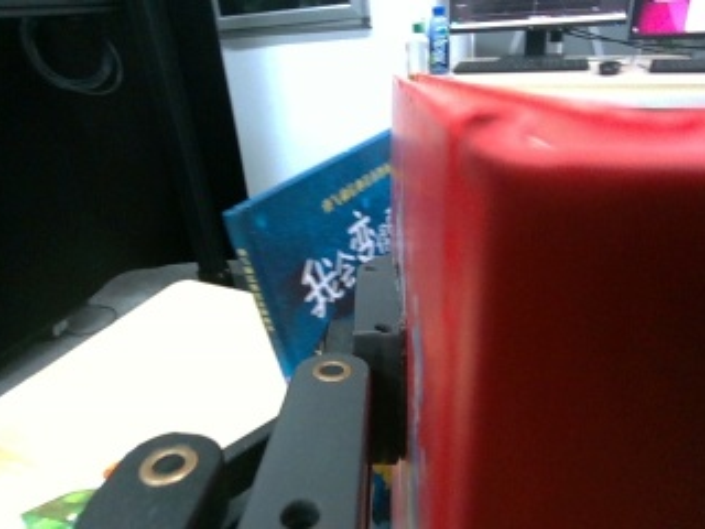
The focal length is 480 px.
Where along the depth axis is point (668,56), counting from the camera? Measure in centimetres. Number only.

149

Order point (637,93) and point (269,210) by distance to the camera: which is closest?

point (269,210)

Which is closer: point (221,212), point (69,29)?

point (69,29)

